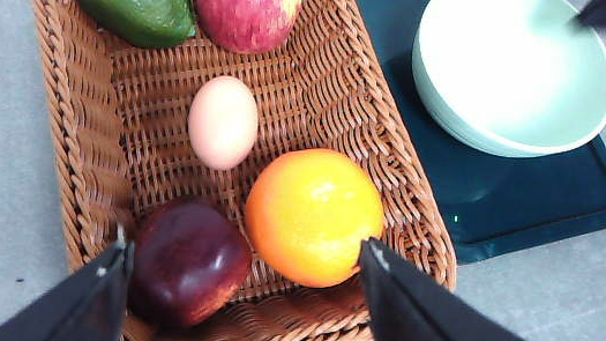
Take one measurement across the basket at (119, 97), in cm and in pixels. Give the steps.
Physical size: about 19.8 cm
Opposite edges: (51, 124), (384, 78)
Size in pixels = sqrt((384 - 51)^2 + (124 - 78)^2) = 336 px
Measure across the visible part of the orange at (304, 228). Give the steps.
Physical size: about 7.3 cm
Opposite edges: (278, 271), (349, 158)
Size in pixels = sqrt((349 - 278)^2 + (271 - 158)^2) = 133 px
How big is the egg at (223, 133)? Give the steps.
Physical size: about 5.8 cm
Opposite edges: (223, 76), (223, 169)
Size in pixels = 169 - 76 = 93 px
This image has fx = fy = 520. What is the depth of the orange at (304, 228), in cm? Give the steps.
Distance = focal length * physical size / size in pixels = 520 * 7.3 / 133 = 28.5 cm
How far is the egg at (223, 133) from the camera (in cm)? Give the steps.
Distance = focal length * physical size / size in pixels = 520 * 5.8 / 93 = 32.4 cm
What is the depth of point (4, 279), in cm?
30.8
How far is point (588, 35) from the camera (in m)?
0.38
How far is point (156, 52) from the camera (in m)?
0.37
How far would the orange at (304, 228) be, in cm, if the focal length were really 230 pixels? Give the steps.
Distance = focal length * physical size / size in pixels = 230 * 7.3 / 133 = 12.6 cm
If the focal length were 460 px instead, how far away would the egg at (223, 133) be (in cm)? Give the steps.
Distance = focal length * physical size / size in pixels = 460 * 5.8 / 93 = 28.7 cm
